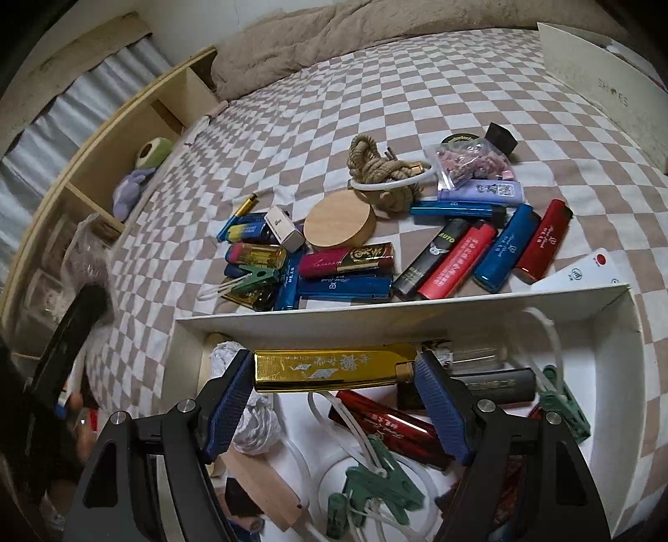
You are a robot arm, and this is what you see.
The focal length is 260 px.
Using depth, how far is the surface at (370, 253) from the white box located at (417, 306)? roughly 3.6in
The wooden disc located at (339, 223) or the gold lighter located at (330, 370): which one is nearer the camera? the gold lighter
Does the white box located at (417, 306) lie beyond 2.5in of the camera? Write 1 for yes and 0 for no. 1
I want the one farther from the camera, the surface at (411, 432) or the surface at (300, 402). the surface at (300, 402)
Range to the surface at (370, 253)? roughly 7.6in
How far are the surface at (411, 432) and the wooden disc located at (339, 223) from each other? roughly 6.8in
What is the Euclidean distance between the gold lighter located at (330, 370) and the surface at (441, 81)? roughly 18.3in
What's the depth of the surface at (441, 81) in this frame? roughly 11.9in
